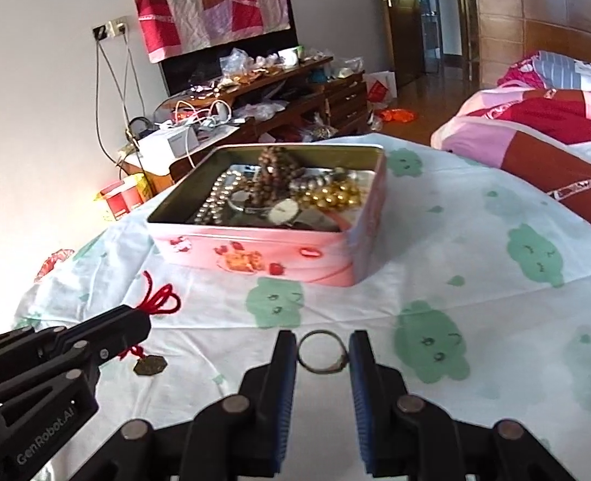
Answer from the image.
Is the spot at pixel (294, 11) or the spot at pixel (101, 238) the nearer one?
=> spot at pixel (101, 238)
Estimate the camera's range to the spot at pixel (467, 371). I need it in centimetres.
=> 16.3
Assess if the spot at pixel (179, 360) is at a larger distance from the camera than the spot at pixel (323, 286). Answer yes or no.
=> No
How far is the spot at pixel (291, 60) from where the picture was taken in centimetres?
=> 144.4
